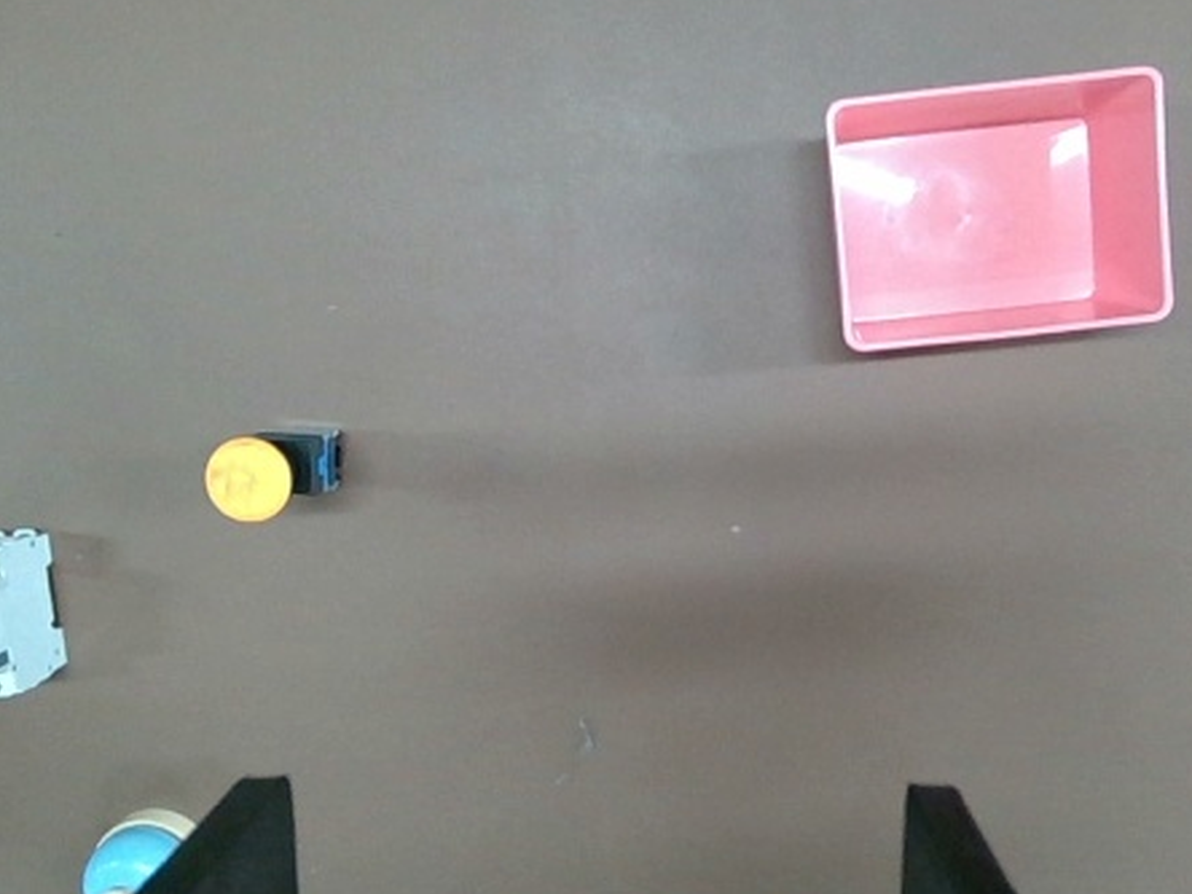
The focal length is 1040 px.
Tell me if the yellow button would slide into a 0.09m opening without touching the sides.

Yes.

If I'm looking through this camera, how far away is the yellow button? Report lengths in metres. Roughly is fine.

Approx. 0.46m.

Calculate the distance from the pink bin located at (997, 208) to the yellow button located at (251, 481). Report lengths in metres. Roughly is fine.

Approx. 0.38m.

